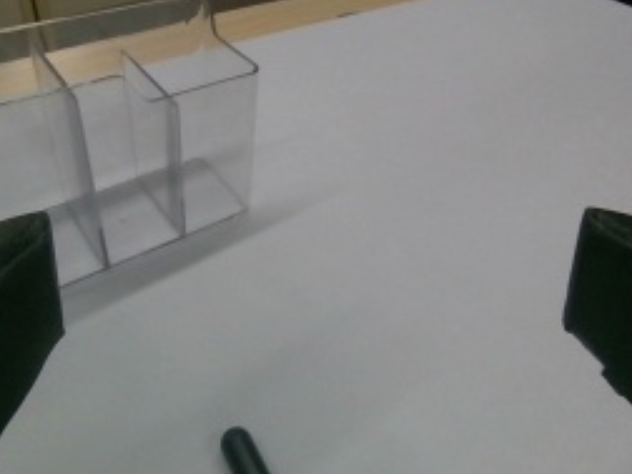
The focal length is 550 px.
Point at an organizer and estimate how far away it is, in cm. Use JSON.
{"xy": [96, 101], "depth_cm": 20.3}
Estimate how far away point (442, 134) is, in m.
0.37
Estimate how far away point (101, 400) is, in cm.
21.2
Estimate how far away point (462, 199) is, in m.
0.32
